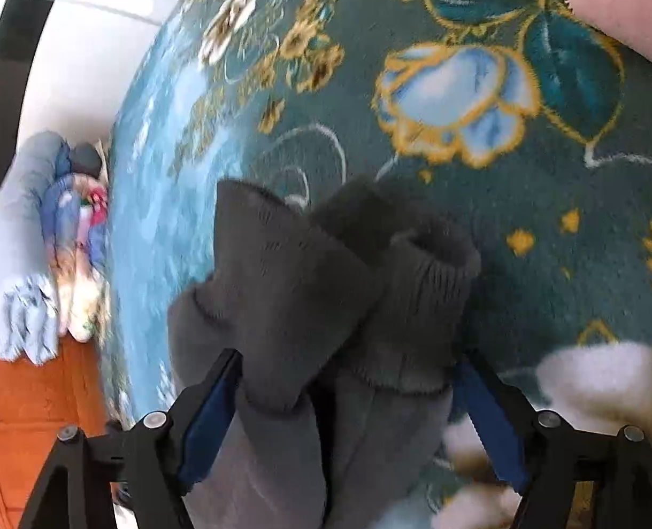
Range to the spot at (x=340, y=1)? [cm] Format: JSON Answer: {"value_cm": 18.3}
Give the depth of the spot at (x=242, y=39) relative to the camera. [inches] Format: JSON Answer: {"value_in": 11.6}
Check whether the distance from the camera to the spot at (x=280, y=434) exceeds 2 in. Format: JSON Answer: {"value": true}
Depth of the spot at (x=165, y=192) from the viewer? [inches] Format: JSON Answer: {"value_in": 16.2}
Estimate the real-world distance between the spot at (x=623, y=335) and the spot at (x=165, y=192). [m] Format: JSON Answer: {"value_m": 0.483}
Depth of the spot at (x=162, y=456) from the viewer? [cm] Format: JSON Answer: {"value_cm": 6.2}
